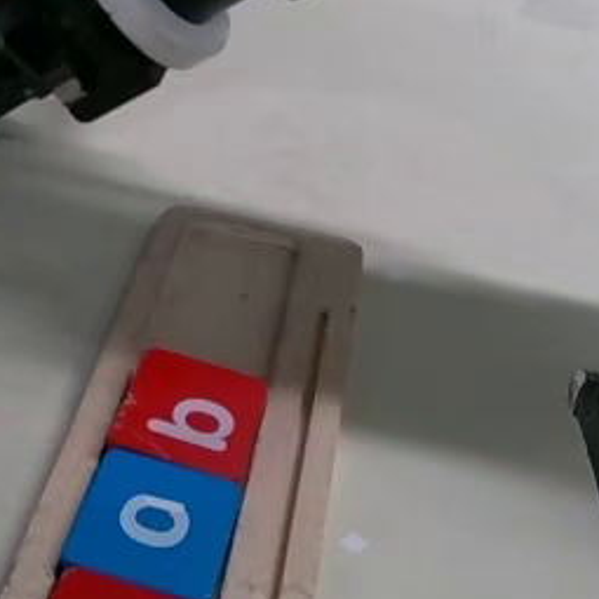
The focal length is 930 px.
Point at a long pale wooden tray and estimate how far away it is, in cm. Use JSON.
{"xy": [254, 297], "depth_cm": 25.8}
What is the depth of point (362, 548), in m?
0.21
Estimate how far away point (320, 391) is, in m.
0.23
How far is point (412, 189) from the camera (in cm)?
31.1
